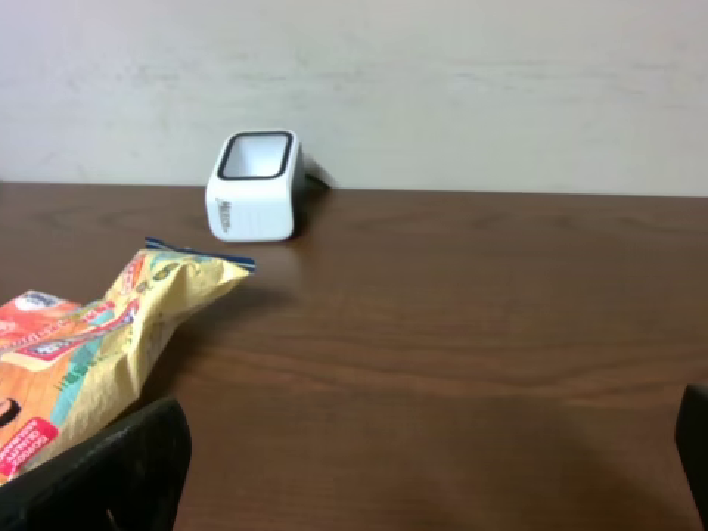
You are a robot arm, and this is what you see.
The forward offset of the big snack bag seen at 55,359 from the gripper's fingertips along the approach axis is 0.155 metres.
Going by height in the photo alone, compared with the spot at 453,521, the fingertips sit higher.
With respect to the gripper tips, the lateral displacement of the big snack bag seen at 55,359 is 0.216 metres to the left.
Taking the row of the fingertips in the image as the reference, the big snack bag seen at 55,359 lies above it.
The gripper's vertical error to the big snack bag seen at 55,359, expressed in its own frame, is 0.095 metres down.
